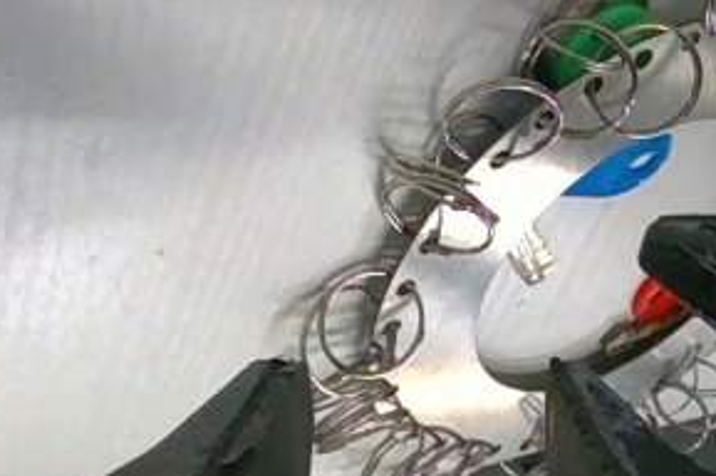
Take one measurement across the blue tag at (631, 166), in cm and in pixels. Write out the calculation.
Actual size ≈ 2.5 cm
Opposite edges: (579, 198), (671, 143)
Size in pixels = √((671 − 579)² + (198 − 143)²) = 107 px
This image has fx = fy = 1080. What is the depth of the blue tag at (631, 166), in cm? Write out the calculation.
Distance = focal length × actual size / size in pixels = 1080 × 2.5 / 107 = 25.2 cm
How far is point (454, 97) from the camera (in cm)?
20.9
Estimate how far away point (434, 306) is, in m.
0.24
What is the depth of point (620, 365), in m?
0.30
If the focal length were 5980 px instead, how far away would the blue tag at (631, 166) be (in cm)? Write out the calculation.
Distance = focal length × actual size / size in pixels = 5980 × 2.5 / 107 = 139.7 cm
